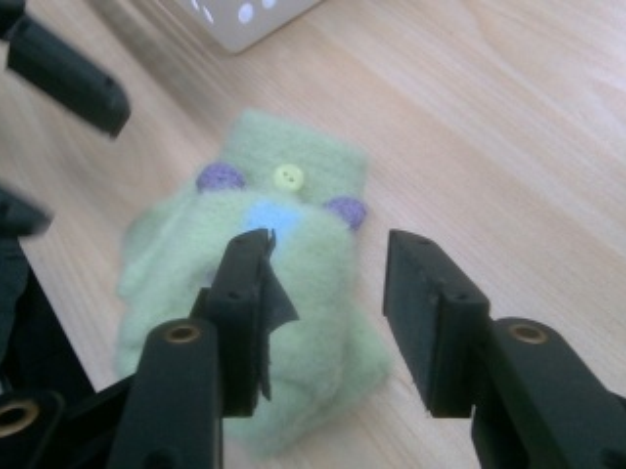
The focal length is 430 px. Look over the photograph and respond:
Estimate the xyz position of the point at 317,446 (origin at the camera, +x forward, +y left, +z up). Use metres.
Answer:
(0.150, -0.002, -0.075)

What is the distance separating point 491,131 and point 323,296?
122 millimetres

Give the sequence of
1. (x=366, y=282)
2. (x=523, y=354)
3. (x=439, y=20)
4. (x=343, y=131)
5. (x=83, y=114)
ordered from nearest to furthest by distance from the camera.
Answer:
(x=523, y=354)
(x=83, y=114)
(x=366, y=282)
(x=343, y=131)
(x=439, y=20)

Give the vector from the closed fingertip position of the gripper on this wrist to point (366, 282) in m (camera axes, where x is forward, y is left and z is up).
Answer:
(0.061, -0.019, -0.013)

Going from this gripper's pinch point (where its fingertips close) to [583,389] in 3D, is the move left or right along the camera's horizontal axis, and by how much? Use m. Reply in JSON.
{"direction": "right", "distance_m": 0.033}

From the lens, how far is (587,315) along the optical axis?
161 mm

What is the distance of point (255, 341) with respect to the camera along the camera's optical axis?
71 millimetres

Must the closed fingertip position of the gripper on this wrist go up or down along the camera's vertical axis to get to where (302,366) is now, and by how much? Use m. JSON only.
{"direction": "down", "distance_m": 0.032}

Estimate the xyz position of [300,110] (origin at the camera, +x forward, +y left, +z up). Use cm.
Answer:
(21.4, 0.7, 6.3)

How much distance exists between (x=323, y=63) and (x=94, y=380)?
0.611ft

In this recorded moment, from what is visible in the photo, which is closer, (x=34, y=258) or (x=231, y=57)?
(x=34, y=258)

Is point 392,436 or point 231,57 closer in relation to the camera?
point 392,436

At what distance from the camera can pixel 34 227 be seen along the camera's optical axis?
0.115m

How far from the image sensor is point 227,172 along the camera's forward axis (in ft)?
0.490

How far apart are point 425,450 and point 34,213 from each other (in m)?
0.145

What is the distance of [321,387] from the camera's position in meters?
0.127

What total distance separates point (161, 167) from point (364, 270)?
0.113 meters

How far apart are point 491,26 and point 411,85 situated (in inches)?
2.21

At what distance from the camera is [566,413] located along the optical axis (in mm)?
53

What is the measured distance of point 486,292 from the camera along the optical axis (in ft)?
0.549

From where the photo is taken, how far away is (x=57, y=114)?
0.230m

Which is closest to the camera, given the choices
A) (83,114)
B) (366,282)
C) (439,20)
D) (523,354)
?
(523,354)

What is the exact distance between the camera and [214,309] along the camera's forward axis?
0.227 ft

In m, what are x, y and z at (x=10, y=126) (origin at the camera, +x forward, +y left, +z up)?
(0.230, 0.171, 0.062)

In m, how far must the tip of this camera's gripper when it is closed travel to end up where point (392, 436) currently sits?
0.078

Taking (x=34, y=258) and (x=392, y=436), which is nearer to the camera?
(x=392, y=436)
